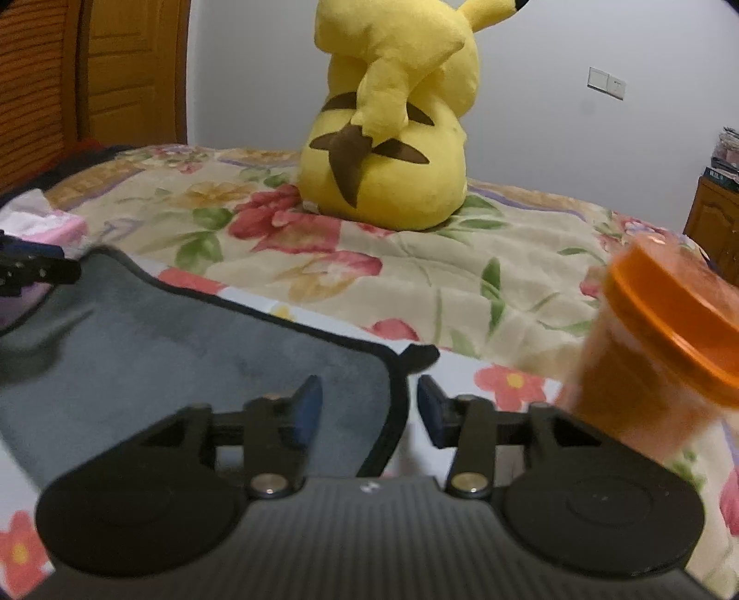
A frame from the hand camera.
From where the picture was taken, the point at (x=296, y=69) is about 122.0 centimeters away.
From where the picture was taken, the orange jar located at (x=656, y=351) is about 7.3 centimeters away.
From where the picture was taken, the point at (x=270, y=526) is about 4.4 centimeters away.
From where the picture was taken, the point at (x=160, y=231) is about 39.2 centimeters away.
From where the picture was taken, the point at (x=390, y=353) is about 20.9 centimeters away.
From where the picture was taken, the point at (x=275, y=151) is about 72.7 centimeters away.
